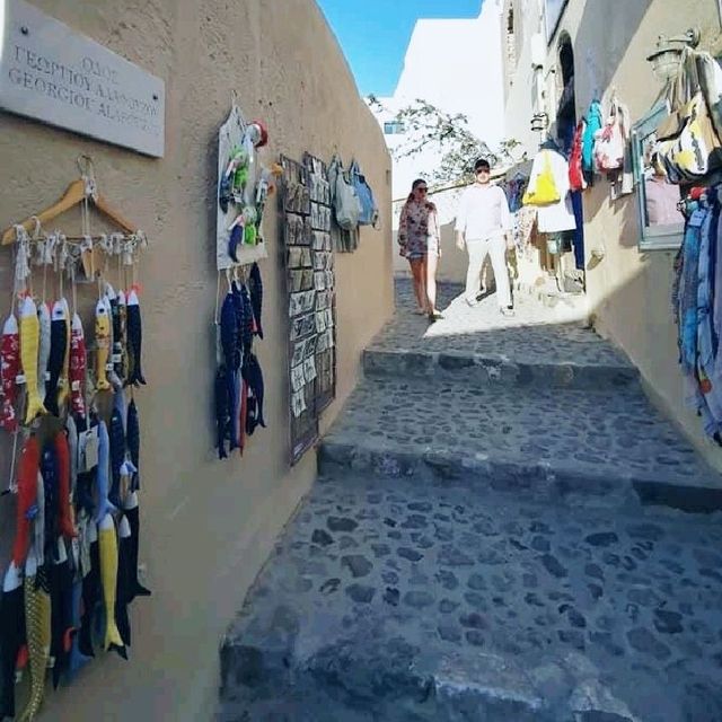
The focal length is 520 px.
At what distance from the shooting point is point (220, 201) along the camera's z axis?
1.49 m

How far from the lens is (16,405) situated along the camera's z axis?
83 cm

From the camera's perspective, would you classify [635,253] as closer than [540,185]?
Yes

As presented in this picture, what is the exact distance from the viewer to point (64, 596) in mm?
932

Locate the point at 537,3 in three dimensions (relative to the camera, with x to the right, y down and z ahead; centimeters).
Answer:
(246, -498, 722)

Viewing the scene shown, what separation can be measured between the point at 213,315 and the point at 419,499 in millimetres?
1383

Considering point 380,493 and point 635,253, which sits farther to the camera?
point 635,253

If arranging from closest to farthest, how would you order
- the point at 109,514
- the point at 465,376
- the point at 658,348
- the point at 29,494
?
the point at 29,494
the point at 109,514
the point at 658,348
the point at 465,376

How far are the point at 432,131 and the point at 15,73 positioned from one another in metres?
11.6

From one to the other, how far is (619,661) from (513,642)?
0.29m

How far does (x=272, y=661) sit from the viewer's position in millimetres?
1558

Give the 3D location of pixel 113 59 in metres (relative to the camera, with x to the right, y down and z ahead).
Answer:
(-0.49, -0.60, 1.02)

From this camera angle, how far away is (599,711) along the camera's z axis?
1.35 meters

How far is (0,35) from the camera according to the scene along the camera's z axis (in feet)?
2.56

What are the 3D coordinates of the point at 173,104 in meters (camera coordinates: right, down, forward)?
(-0.46, -0.63, 1.28)

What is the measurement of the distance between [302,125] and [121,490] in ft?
6.14

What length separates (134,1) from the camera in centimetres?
110

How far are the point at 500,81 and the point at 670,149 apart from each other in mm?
13830

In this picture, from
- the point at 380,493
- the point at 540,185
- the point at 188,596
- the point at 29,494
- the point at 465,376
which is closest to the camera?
the point at 29,494

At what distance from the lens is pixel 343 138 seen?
325 cm

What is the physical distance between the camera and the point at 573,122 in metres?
5.86

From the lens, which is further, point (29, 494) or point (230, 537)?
point (230, 537)

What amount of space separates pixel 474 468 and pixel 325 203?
60.0 inches
